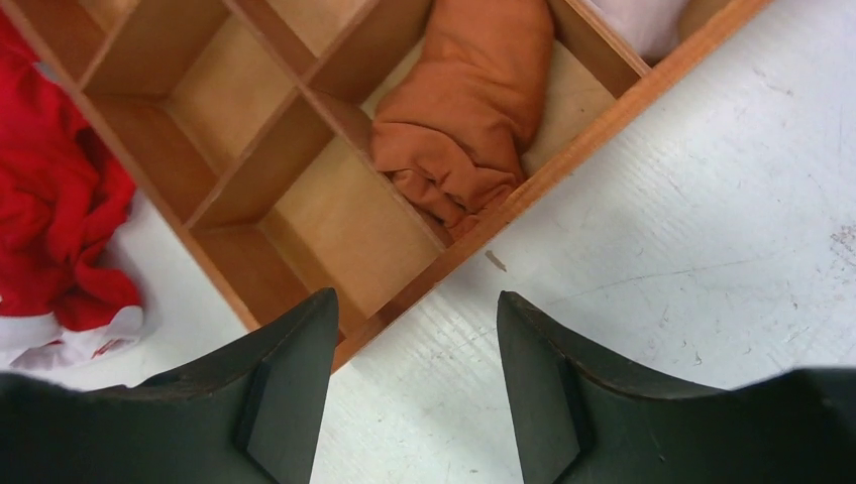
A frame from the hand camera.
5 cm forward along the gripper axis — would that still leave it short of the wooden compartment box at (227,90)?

yes

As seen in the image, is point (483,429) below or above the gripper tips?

below

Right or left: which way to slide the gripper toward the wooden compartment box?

left

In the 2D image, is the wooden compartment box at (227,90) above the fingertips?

yes

